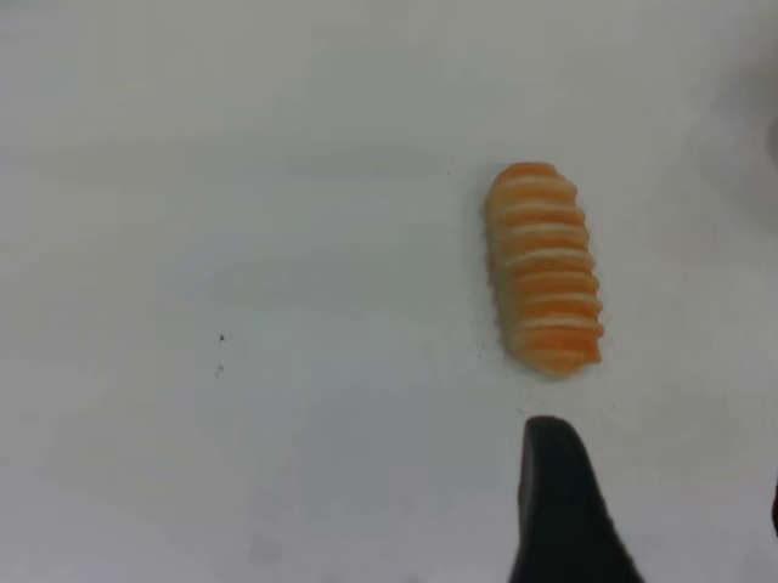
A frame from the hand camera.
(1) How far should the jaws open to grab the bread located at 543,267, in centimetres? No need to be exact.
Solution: approximately 7 centimetres
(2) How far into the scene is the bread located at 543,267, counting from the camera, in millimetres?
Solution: approximately 464 millimetres
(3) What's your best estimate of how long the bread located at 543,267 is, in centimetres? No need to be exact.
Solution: approximately 15 centimetres
